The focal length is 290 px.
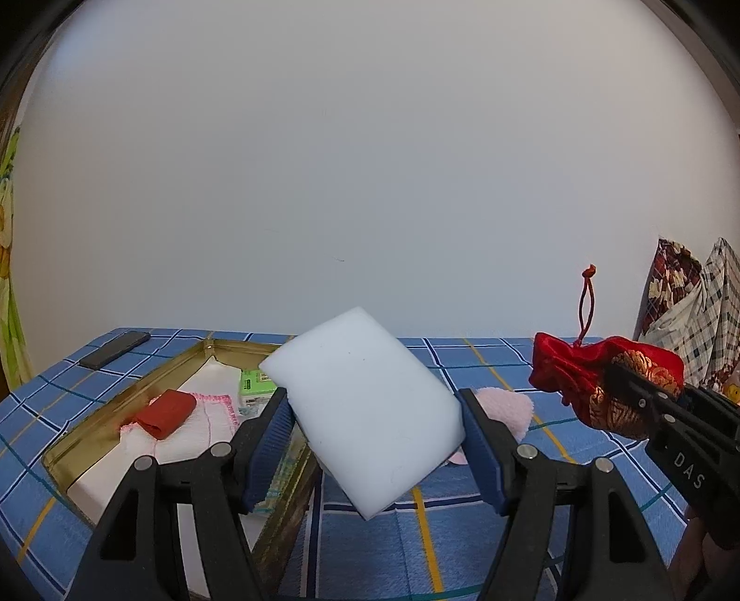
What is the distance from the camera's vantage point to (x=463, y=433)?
94 millimetres

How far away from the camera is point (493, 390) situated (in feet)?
0.90

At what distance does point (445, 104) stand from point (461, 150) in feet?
0.32

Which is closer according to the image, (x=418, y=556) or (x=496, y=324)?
(x=418, y=556)

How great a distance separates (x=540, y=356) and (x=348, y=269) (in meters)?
0.37

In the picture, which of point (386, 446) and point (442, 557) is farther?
point (442, 557)

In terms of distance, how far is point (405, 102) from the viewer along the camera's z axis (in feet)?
1.37

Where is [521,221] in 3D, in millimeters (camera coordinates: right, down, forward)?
(287, -154, 481)

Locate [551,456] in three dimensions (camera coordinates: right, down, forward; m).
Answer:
(0.175, 0.146, 0.206)

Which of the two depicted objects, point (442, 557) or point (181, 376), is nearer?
point (442, 557)

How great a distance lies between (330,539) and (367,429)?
12.1 cm

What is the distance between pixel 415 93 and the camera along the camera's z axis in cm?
41.2

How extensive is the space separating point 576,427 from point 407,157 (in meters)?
0.47

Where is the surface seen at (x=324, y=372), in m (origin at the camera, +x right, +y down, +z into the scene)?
(-0.018, 0.028, 0.112)

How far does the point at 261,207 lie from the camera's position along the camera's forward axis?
450mm

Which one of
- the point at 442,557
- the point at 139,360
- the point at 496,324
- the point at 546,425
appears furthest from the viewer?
the point at 496,324

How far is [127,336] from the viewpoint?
0.41 m

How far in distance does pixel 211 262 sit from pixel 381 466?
49.5 centimetres

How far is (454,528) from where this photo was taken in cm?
14.7

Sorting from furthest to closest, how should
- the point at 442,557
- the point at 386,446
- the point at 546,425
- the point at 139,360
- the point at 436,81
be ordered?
the point at 436,81 > the point at 139,360 > the point at 546,425 > the point at 442,557 > the point at 386,446

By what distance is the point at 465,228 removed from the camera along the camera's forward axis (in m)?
0.48

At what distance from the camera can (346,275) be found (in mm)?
487

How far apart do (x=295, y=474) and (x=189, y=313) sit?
46.1 cm
